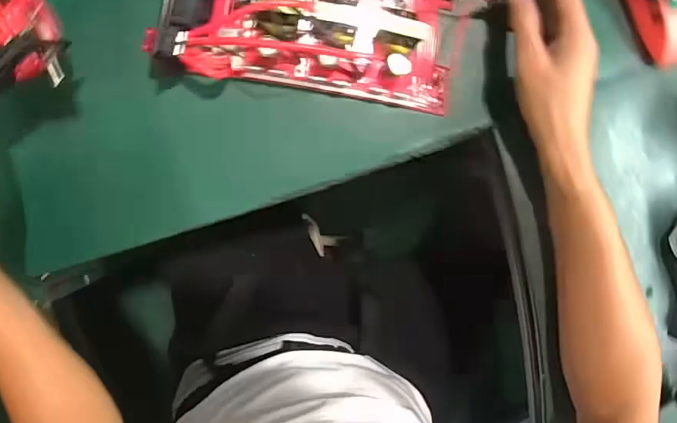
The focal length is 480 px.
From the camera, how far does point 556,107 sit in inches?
11.91

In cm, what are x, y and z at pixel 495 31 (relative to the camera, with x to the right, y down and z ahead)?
(13.9, -14.1, 36.1)

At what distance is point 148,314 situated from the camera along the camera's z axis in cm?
96.6

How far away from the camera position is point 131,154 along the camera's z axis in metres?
0.345

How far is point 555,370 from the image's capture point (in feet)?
1.234

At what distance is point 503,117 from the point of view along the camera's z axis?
367 mm

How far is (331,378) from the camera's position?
43.5cm

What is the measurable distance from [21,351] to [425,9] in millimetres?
395

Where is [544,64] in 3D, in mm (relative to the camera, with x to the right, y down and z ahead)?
(151, -95, 300)

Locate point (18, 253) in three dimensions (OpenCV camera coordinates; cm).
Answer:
(-28.0, 4.2, 35.1)

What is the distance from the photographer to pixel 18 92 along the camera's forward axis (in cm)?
33.1

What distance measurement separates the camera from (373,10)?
1.110ft

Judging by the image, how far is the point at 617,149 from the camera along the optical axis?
0.377 metres
